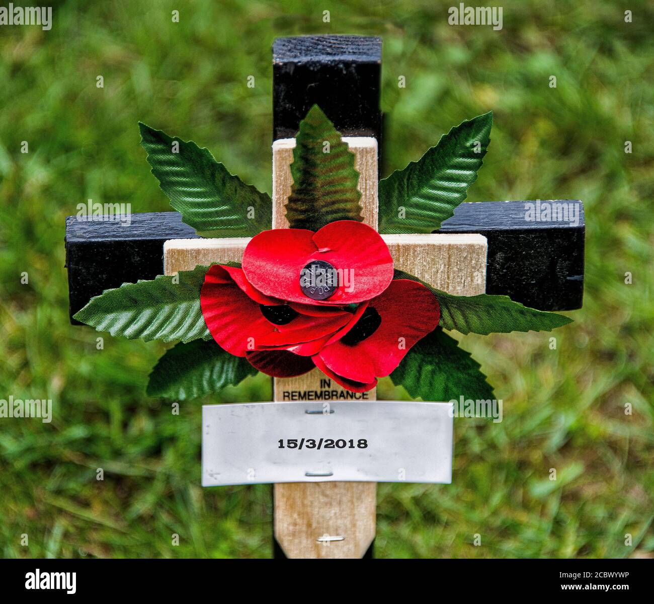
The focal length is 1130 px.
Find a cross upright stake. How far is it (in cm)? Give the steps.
Pixel: (431, 259)
Edge pixels: (309, 554), (364, 40)
Size in pixels = √((364 - 309)² + (554 - 40)²) = 517 px
Actual size ≈ 20.5 cm
Distance = focal length × actual size / size in pixels = 1130 × 20.5 / 517 = 44.8 cm
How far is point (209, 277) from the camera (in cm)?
41.6
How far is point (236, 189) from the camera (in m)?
0.430
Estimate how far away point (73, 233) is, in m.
0.446
